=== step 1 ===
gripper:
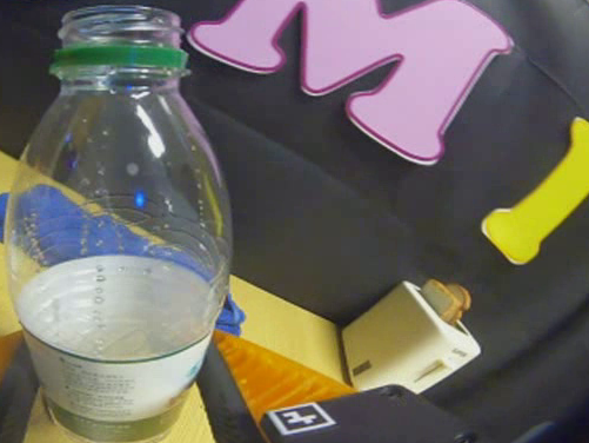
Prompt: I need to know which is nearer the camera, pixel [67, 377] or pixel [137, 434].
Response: pixel [67, 377]

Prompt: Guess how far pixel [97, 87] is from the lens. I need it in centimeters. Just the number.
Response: 7.7

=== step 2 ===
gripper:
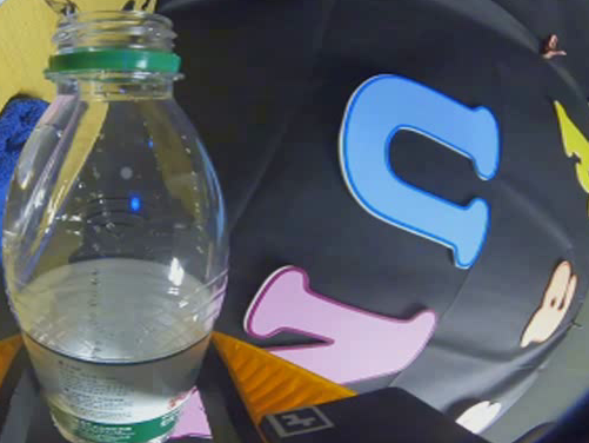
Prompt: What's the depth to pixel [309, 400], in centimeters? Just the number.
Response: 10.3

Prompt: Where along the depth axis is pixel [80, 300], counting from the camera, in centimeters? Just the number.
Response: 8.1

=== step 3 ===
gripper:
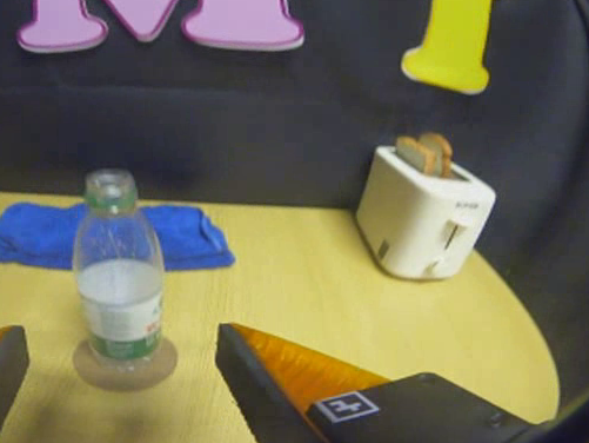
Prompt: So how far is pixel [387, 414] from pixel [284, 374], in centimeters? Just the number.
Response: 4.0

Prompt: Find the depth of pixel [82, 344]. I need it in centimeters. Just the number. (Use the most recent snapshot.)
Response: 33.7

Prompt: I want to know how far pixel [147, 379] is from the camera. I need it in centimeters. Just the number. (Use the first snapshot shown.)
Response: 9.7

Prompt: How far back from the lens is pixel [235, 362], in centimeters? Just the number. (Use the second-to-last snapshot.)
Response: 12.2

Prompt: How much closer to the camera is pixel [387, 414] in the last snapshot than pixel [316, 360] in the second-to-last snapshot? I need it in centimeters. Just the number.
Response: 46.0

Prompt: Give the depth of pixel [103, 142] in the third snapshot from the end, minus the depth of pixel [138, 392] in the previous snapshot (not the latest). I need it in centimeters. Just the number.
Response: -2.2

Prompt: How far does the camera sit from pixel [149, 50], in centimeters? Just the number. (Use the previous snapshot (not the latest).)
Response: 8.0

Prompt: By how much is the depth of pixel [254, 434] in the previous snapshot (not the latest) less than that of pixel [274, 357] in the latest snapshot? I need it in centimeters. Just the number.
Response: 4.0

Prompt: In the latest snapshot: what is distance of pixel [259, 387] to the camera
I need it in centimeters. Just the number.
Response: 11.0

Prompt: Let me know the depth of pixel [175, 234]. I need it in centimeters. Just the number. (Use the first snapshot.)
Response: 8.8

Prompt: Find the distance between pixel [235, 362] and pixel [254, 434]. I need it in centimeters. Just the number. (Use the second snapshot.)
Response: 3.9

